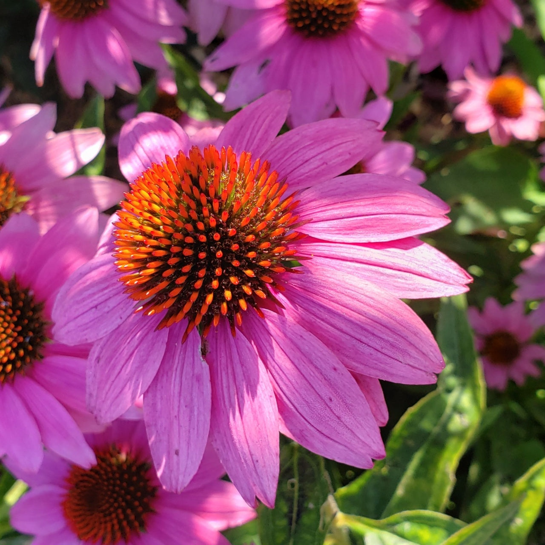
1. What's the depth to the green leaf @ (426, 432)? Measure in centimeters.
20.7 centimetres
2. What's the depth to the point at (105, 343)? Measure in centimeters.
16.3 centimetres
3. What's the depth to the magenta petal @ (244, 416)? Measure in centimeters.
15.3 centimetres
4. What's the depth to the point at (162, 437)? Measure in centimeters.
15.6 centimetres
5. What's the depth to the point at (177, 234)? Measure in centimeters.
16.3 centimetres
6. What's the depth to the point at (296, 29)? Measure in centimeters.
21.6 centimetres
